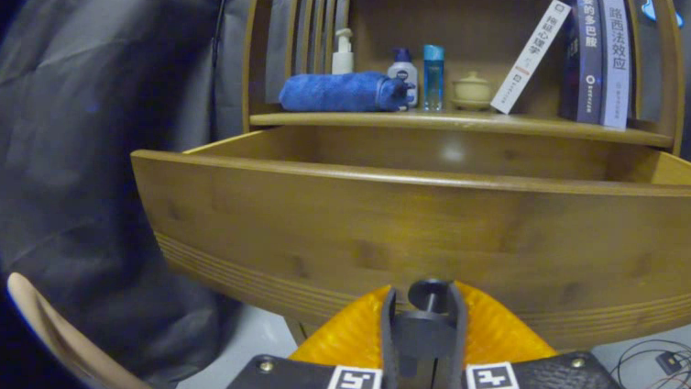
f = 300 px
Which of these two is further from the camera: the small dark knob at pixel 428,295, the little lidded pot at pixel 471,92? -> The little lidded pot is the farther one.
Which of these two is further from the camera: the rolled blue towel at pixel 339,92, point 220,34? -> Point 220,34 is the farther one.
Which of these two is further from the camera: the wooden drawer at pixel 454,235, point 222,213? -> Point 222,213 is the farther one.
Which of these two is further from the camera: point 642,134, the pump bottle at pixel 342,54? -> The pump bottle at pixel 342,54 is the farther one.
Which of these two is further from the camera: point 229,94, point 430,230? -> Point 229,94 is the farther one.
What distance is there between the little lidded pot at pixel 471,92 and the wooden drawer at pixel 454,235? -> Roughly 0.42m.
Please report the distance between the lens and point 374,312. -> Its depth is about 0.12m.
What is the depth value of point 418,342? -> Depth: 0.12m.
